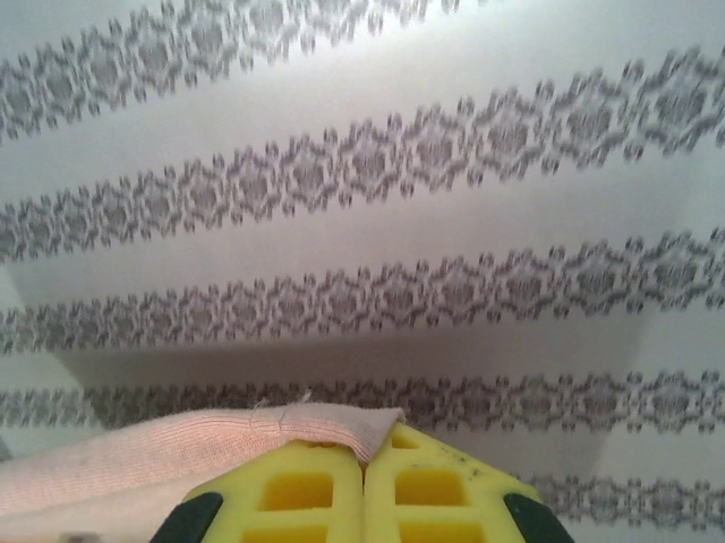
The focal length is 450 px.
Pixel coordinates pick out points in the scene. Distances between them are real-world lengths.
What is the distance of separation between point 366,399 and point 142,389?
1.047 ft

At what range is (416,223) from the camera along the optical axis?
0.408 m

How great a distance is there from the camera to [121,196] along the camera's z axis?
0.480 metres

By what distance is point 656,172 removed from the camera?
13.37 inches

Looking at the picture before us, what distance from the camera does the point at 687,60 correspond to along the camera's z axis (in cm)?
30.7

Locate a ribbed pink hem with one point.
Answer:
(169, 453)

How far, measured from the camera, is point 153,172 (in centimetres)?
45.7

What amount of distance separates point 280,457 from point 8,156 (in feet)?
1.949

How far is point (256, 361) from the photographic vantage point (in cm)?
52.9

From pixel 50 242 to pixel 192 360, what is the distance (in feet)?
0.725

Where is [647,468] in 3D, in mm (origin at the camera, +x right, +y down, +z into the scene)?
(290, 197, 450)

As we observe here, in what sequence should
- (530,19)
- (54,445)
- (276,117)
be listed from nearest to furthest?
(530,19) < (276,117) < (54,445)

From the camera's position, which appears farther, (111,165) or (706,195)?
(111,165)

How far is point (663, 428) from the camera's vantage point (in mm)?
426

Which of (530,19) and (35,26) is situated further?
(35,26)

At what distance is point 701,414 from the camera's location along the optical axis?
411 millimetres

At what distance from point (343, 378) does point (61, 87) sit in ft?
1.377

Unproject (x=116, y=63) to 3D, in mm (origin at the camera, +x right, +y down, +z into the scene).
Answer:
(-234, -202, 418)
